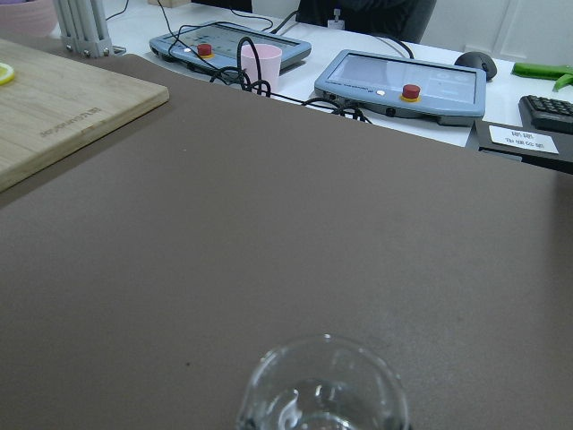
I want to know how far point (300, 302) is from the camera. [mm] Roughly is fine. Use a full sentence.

The estimated depth of point (300, 302) from the camera is 274 millimetres.

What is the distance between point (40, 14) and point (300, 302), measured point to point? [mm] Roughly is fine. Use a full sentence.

The straight-line distance between point (40, 14) and point (300, 302) is 916 millimetres.

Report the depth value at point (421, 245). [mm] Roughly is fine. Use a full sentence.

The distance between the camera and point (421, 245) comes out to 322 millimetres.

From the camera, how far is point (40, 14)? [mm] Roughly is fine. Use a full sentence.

From the lens, point (40, 14) is about 859 millimetres away.

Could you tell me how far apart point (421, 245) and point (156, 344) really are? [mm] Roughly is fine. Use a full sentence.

Point (156, 344) lies at a distance from point (421, 245) of about 204 millimetres.

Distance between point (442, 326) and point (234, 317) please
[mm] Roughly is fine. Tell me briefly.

Straight-line distance, point (442, 326) to point (234, 317): 133 millimetres.

